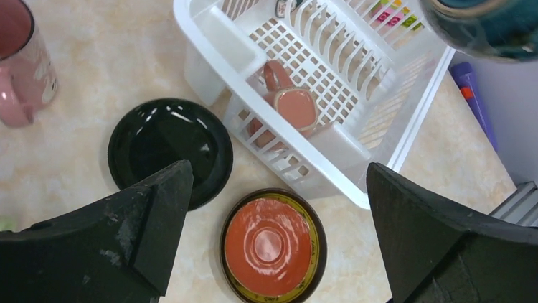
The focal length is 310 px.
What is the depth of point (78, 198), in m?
0.345
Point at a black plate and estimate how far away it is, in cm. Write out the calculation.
Position in the image: (168, 148)
Endpoints: (113, 131), (232, 169)
Size in the image = sqrt((232 - 113)^2 + (169 - 131)^2) = 125 px
Actual size: about 15.1 cm
Distance from the camera = focal length * actual size / size in the image = 310 * 15.1 / 125 = 37.4 cm
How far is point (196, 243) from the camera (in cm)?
37.9
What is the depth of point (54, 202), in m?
0.334
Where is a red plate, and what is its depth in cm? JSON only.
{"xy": [272, 246], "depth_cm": 39.7}
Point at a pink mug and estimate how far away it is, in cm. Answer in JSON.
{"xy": [4, 59], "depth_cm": 25.7}
